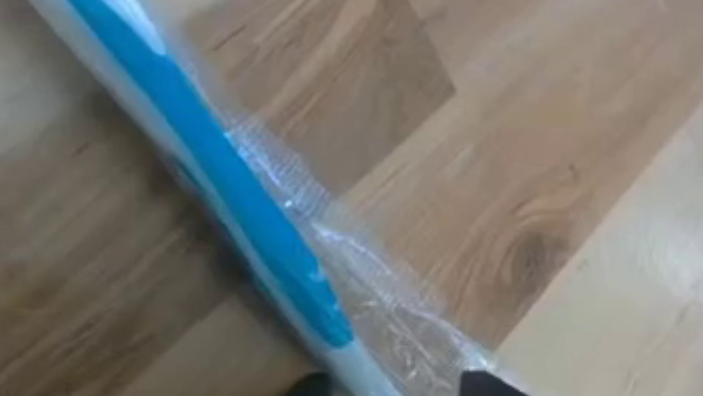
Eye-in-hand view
far object pixel (257,394) vs pixel (613,258)	pixel (613,258)
front-most of pixel (474,255), pixel (203,36)	pixel (203,36)
depth at pixel (356,186)	101mm
pixel (320,243) depth (from camera)	97mm
pixel (430,388) camera depth	105mm
dist pixel (320,243) to pixel (203,36)	32mm
